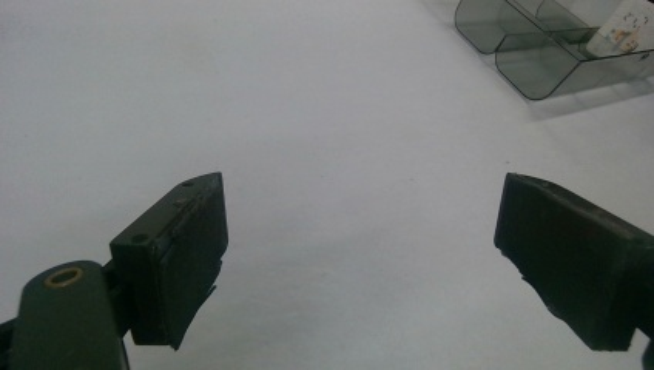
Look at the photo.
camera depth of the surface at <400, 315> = 15.0 centimetres
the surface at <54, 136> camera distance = 16.6 centimetres
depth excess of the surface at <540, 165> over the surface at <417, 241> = 5.4 centimetres
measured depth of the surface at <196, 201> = 8.1 centimetres
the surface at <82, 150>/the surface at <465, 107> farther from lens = the surface at <465, 107>
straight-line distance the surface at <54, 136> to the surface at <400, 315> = 18.9 centimetres
